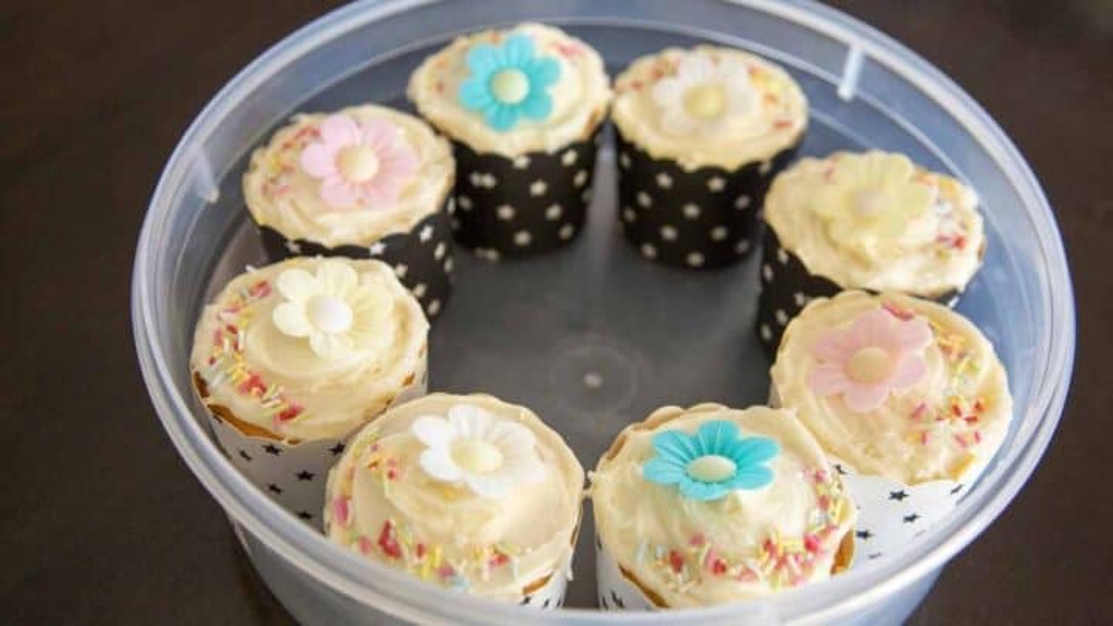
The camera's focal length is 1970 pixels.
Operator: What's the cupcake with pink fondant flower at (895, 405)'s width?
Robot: 0.059 metres.
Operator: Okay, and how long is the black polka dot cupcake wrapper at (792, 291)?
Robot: 0.054 metres.
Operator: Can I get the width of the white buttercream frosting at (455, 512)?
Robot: 0.058 metres.
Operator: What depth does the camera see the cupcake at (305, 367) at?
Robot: 0.482 metres.
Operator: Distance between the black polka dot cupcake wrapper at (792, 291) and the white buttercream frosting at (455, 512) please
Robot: 0.133 metres.
